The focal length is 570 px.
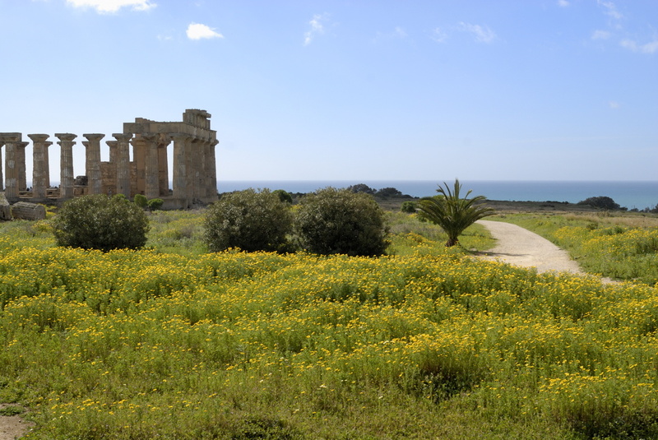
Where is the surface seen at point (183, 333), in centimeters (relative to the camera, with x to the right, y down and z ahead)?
(-250, 194, 970)

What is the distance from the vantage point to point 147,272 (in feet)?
45.5

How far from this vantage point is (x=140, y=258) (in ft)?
54.2

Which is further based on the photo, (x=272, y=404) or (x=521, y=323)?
(x=521, y=323)

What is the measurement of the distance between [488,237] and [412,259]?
1598cm

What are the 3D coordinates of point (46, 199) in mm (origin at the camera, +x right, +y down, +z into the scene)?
(-21063, -1533, 42250)

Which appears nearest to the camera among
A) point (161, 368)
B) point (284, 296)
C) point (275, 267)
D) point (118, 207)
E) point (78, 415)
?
point (78, 415)

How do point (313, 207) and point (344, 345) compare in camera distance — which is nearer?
point (344, 345)

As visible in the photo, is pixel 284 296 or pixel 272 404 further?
pixel 284 296

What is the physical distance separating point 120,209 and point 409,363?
1541cm

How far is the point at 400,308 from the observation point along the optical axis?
11.3 metres

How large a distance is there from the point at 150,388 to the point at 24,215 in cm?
2673

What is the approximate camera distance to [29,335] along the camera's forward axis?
9.78 meters

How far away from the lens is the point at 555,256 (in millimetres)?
22188

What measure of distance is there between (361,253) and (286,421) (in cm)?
1358

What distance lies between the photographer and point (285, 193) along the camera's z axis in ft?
148

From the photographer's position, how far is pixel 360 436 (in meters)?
6.35

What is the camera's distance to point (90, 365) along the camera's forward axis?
27.9 ft

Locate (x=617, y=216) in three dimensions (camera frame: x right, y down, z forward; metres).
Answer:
(23.34, -0.27, 45.88)

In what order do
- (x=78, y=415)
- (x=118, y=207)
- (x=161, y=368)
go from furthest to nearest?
(x=118, y=207) > (x=161, y=368) > (x=78, y=415)

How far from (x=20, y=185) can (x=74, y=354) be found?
44.9 meters

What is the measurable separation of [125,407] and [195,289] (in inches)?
243

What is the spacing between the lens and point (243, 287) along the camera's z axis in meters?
13.2
